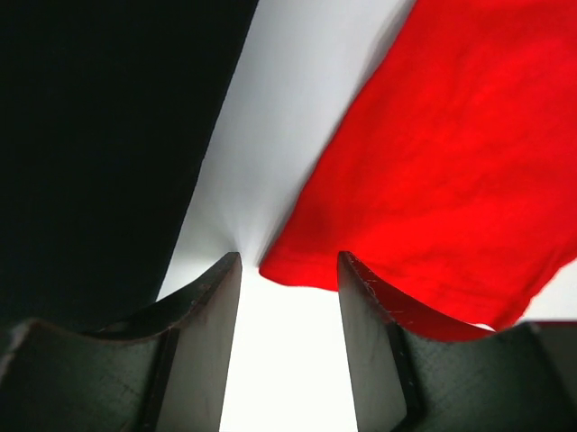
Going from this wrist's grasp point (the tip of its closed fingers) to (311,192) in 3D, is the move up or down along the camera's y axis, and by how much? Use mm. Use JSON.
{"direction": "up", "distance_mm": 28}

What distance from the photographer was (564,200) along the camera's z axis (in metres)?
0.17

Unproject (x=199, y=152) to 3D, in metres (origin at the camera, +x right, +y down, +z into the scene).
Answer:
(-0.030, -0.022, 0.115)

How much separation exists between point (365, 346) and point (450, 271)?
110mm

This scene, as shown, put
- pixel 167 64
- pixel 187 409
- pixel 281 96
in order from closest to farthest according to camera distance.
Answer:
pixel 187 409 → pixel 167 64 → pixel 281 96

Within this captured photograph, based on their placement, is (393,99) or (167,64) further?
(393,99)

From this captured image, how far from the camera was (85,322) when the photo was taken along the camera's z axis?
0.14 metres

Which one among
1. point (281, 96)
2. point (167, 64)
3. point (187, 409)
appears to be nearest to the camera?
point (187, 409)

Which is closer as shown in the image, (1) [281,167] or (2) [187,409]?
(2) [187,409]

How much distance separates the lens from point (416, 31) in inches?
4.45

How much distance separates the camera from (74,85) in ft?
0.30

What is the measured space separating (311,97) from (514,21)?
0.07 meters

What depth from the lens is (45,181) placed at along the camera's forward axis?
10.4cm

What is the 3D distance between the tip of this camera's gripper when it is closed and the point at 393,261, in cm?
5.6

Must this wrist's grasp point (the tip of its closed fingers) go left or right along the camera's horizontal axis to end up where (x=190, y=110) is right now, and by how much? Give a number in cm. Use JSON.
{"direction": "left", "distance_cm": 2.8}

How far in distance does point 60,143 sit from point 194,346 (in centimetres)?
7.0

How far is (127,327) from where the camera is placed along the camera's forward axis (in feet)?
0.24

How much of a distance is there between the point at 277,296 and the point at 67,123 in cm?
11.2

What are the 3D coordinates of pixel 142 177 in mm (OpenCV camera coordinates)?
(-48, -13, 112)

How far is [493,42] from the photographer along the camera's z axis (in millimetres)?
120

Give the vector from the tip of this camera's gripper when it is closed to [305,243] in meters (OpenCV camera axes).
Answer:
(0.008, -0.007, 0.004)

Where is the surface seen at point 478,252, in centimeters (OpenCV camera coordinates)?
(9.6, 1.7, 18.0)

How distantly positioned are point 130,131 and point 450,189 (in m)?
0.13

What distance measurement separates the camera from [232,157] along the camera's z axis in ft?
0.41

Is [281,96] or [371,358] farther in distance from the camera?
[281,96]

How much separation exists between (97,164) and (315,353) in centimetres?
15.5

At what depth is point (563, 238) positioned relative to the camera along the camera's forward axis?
0.613 ft
